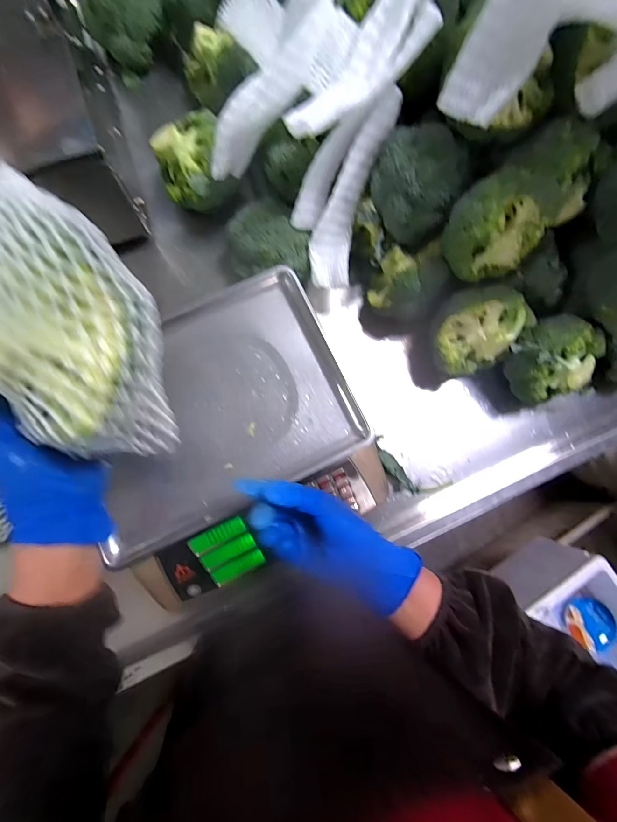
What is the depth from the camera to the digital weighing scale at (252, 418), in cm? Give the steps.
Edge pixels: (102, 551), (365, 417)
Physical size parallel to the image plane ≈ 37.8 cm
Size in pixels = sqrt((365 - 102)^2 + (551 - 417)^2) = 295 px
Focal length ≈ 350 px
Depth = focal length * physical size / size in pixels = 350 * 37.8 / 295 = 44.8 cm
